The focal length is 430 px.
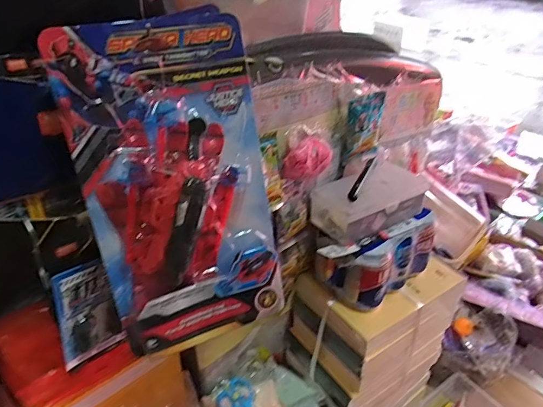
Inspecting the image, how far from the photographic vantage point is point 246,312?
1.435ft

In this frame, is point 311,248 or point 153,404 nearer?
point 153,404

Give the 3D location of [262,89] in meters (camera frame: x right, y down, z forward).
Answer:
(-0.011, -0.142, 0.526)

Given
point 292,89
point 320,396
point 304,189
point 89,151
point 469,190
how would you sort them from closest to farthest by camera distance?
point 89,151 < point 292,89 < point 304,189 < point 320,396 < point 469,190

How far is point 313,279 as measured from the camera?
2.353 ft

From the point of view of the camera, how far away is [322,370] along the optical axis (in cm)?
72.8

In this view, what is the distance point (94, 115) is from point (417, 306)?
21.95 inches

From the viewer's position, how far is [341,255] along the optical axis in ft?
1.99

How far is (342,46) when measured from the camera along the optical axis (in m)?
0.67

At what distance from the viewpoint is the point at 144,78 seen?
14.65 inches

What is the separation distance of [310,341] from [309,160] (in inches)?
13.50

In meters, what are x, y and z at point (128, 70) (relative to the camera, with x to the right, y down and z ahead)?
(-0.122, -0.114, 0.366)

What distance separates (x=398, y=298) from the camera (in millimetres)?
689

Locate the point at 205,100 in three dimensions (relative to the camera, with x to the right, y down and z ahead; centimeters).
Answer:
(-6.2, -9.7, 40.2)

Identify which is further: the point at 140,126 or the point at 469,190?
the point at 469,190

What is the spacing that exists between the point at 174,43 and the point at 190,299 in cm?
23.7

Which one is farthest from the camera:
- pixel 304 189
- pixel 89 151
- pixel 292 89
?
pixel 304 189

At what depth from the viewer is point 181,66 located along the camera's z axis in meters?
0.38

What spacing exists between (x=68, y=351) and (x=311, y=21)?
616mm

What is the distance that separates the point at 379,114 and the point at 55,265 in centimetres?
49.4

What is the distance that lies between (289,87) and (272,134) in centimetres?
6.5

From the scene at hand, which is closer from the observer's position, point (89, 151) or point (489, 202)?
point (89, 151)

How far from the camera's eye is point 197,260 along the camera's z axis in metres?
0.43
